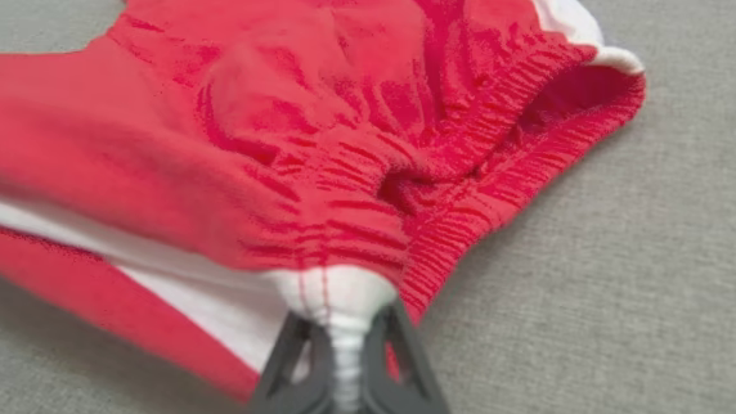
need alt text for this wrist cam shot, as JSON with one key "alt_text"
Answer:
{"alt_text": "Dark gripper fingers at the edge of a red and white garment with gathered elastic, lying on a grey woven-looking surface"}
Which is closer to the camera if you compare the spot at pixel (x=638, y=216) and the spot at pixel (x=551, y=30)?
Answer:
The spot at pixel (x=638, y=216).
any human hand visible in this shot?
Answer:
No, no hand in view.
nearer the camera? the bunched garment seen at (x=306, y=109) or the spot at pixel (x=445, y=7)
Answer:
The bunched garment seen at (x=306, y=109).
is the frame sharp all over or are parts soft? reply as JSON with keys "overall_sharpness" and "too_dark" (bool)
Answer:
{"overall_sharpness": "somewhat soft, with the gripper at the bottom blurred", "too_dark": false}
